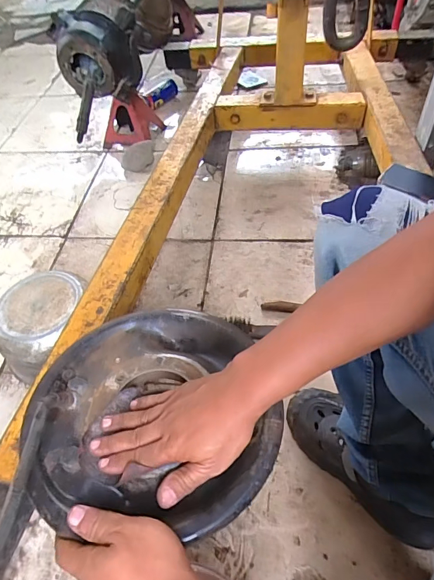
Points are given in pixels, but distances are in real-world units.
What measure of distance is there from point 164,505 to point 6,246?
35.90 inches

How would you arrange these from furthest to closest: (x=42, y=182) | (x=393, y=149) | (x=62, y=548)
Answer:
(x=42, y=182), (x=393, y=149), (x=62, y=548)

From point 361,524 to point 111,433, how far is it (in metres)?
0.442

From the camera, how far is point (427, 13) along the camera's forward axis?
1.272 metres

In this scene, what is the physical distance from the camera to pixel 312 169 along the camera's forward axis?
115.3 centimetres

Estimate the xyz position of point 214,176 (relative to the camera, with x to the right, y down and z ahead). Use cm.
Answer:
(-0.6, -33.8, 117.5)

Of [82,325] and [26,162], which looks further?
[26,162]

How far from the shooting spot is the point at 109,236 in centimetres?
104.6

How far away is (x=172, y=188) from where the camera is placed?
87.2 cm

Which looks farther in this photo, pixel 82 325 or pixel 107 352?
pixel 82 325

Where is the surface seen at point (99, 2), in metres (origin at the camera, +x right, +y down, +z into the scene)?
(-0.312, -0.760, 1.040)

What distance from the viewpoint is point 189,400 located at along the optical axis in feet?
1.211

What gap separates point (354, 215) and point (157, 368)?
28.5cm

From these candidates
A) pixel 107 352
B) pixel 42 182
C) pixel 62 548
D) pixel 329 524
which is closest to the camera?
pixel 62 548

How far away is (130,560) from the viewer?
0.963 feet

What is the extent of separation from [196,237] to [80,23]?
554 mm

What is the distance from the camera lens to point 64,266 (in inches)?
38.86

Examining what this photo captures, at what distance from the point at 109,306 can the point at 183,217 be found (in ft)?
1.473

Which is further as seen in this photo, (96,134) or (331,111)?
(96,134)

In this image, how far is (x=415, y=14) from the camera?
51.14 inches

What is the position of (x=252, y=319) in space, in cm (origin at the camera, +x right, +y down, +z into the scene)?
(7.7, 6.3, 85.7)

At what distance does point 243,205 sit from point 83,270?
1.483 feet

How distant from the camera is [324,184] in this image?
3.613ft
